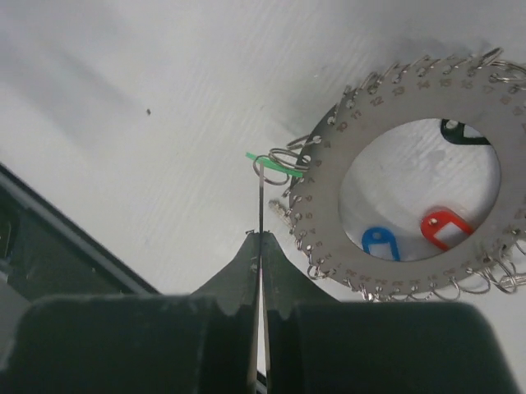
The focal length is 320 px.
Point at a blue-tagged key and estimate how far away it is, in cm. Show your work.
Pixel: (376, 235)
Opposite edges: (363, 237), (397, 246)
Span in pixels = √((397 - 363)² + (246 - 237)²) = 35 px
Physical span ≈ 2.2 cm
Depth = focal length × physical span / span in pixels = 320 × 2.2 / 35 = 20.1 cm
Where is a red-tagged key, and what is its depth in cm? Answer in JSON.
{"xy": [439, 219], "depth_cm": 19.7}
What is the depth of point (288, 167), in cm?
17.5
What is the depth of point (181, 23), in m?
0.206
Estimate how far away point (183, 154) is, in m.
0.243
